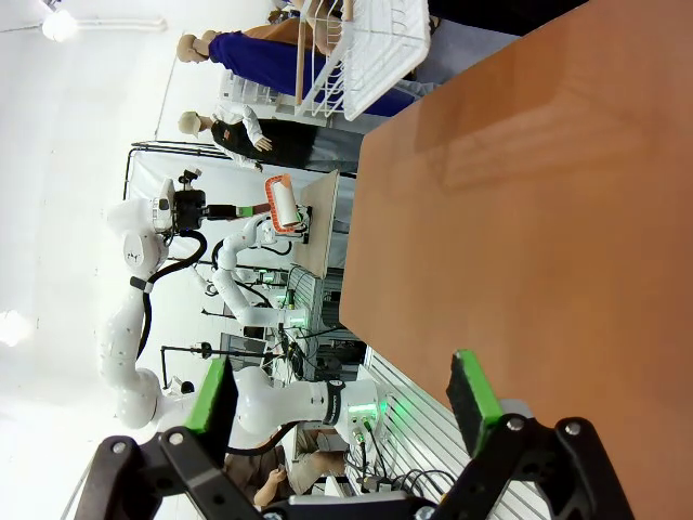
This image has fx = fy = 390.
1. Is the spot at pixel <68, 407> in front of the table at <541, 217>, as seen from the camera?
nope
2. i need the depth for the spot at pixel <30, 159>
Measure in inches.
Its depth is about 114.9 inches.
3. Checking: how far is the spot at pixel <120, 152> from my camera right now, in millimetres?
I'd say 3214 millimetres.
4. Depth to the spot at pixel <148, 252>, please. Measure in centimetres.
I'd say 81.3 centimetres.
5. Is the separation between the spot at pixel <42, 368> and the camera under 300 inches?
yep
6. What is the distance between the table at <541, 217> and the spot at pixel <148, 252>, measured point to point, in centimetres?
~78.5 centimetres
